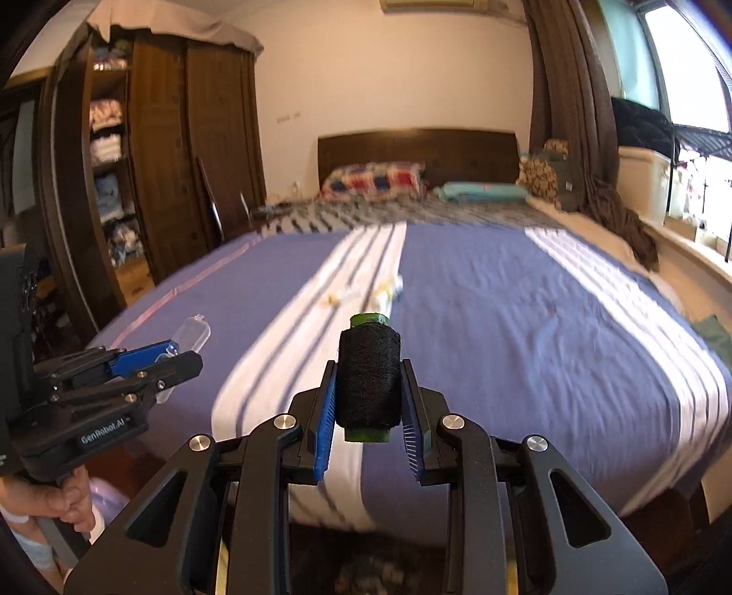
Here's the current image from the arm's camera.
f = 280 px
Question: What's the camera depth reading for the case at [195, 331]? A rough figure will do.
Answer: 18 centimetres

Question: What's the camera depth reading for the spot at pixel [304, 516]? A rough figure will do.
Answer: 34 centimetres

Question: What's the camera depth reading for the spot at pixel [230, 297]? A rough figure will do.
Answer: 60 centimetres

Question: What's the camera depth reading for the spot at pixel [341, 149]? A rough figure will do.
Answer: 188 centimetres

Question: What's the camera depth reading for the spot at pixel [556, 202]? A rough figure will do.
Answer: 127 centimetres

